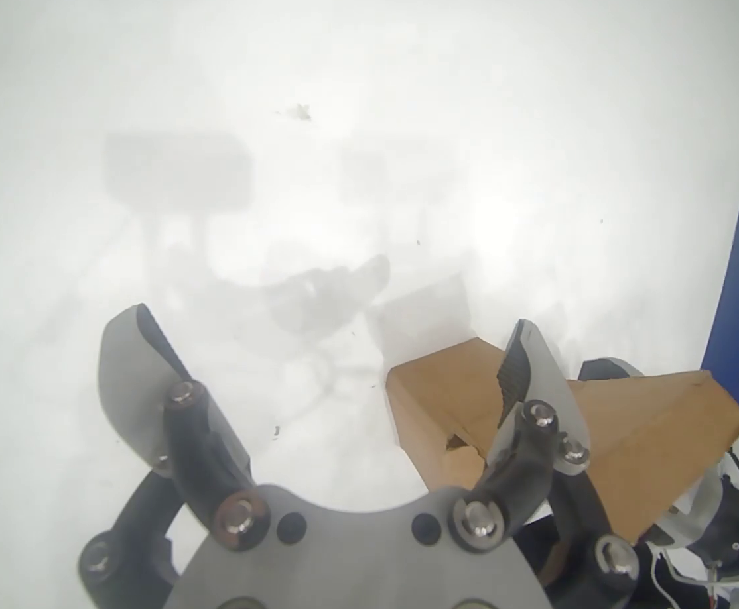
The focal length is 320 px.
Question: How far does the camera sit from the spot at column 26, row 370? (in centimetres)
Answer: 16.5 centimetres

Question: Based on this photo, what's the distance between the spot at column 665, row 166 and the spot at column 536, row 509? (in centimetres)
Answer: 35.7 centimetres

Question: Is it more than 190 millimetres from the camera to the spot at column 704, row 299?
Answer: yes

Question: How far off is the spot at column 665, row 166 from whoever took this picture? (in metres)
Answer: 0.276 metres

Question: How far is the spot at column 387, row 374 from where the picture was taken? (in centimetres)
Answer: 24.2 centimetres

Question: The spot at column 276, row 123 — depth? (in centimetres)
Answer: 17.5 centimetres

